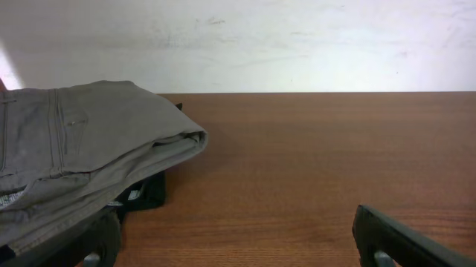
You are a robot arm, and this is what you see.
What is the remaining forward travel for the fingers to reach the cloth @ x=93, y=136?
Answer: To be level with the cloth, the gripper must still advance 0.201 meters.
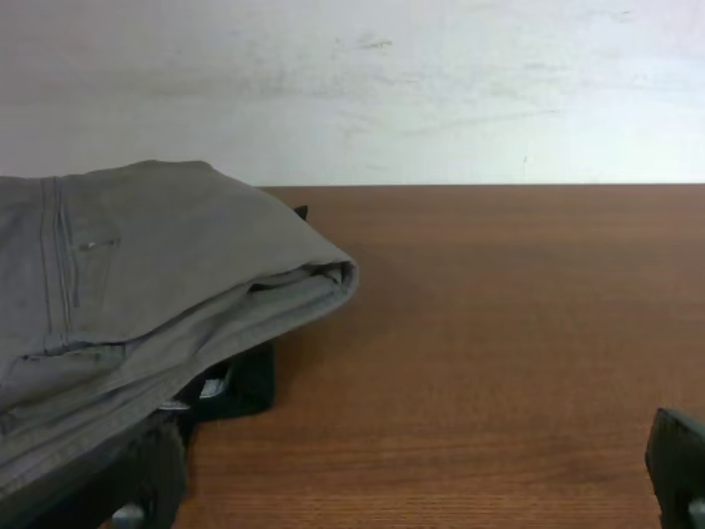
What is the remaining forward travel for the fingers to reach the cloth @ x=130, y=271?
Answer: To be level with the cloth, the gripper must still advance 0.201 meters.
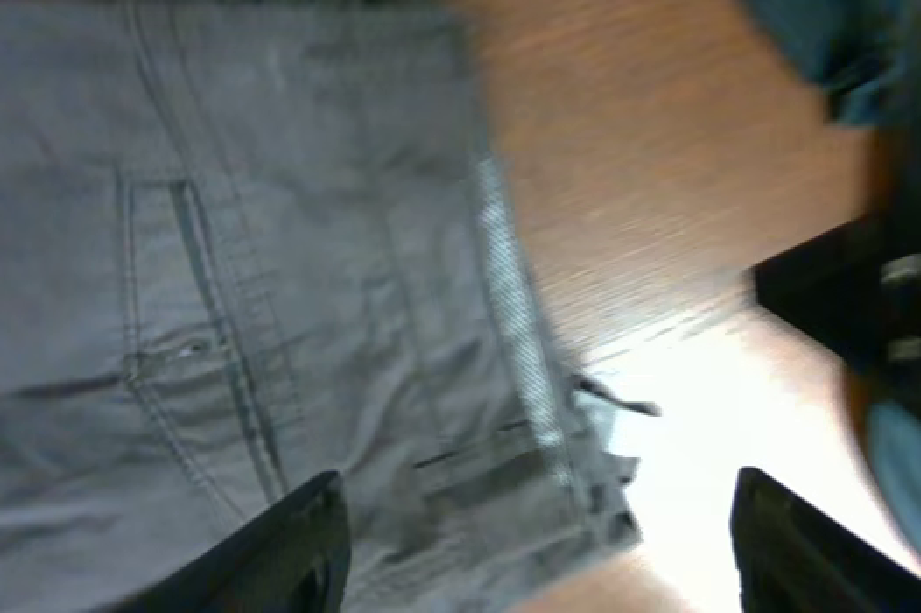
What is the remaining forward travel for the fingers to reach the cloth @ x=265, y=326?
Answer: To be level with the cloth @ x=265, y=326, the gripper must still advance 0.131 meters.
